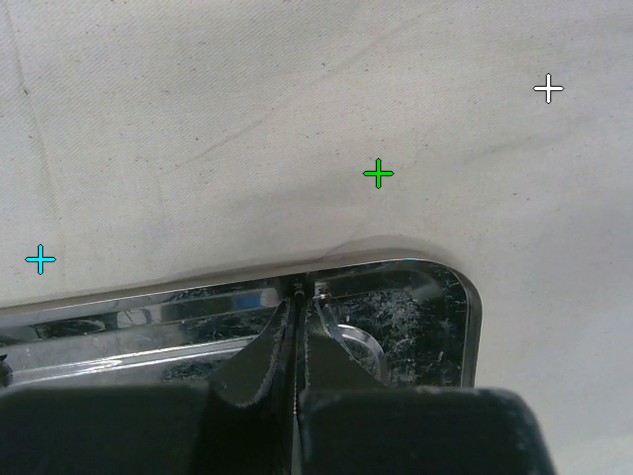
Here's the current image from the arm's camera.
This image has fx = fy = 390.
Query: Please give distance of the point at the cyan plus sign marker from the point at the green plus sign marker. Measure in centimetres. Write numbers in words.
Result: twelve centimetres
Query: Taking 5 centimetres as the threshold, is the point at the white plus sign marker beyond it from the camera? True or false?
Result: true
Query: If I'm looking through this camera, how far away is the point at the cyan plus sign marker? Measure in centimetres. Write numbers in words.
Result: thirteen centimetres
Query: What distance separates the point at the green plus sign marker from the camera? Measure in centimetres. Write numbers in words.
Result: thirteen centimetres
